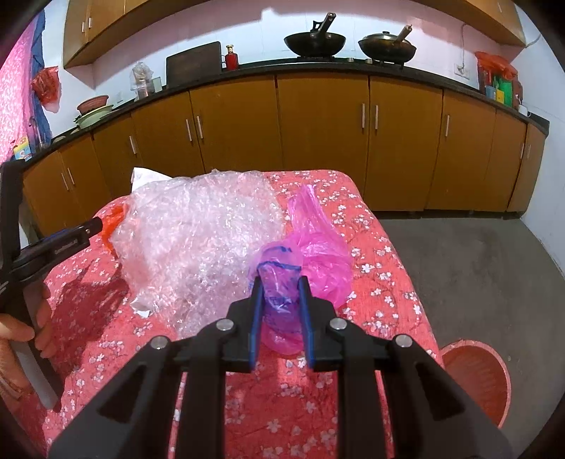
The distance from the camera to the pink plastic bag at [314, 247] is 15cm.
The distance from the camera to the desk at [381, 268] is 19cm.
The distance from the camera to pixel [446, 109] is 66cm.
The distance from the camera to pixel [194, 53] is 99cm.
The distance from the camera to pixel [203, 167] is 96cm.
